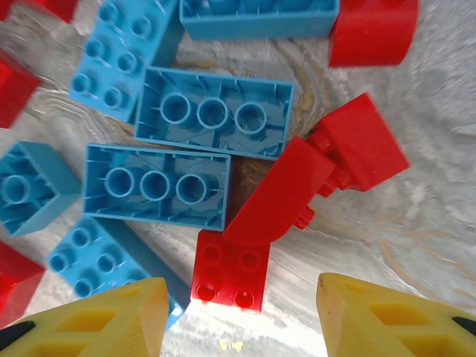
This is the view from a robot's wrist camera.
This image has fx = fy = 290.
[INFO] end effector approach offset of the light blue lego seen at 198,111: 5.1 cm.
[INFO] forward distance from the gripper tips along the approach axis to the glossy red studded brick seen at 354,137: 3.2 cm.
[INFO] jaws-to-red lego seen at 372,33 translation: 5.3 cm right, 7.6 cm up, 6.1 cm forward.
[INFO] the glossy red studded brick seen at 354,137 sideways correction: 4.1 cm right.
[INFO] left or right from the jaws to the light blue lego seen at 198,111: Left.
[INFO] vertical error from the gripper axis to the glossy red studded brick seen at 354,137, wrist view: 4.1 cm up.
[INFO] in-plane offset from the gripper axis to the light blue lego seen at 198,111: 1.7 cm left, 4.6 cm up.
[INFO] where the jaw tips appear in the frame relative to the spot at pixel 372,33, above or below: Below.
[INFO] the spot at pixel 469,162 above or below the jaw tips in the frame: Above.
